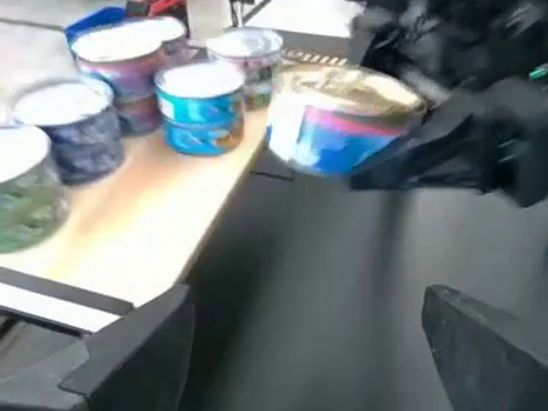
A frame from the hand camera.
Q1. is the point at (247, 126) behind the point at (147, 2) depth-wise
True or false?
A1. False.

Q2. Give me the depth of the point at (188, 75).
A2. 436mm.

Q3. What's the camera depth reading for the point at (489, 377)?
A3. 79mm.

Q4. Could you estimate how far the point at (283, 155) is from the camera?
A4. 255mm.

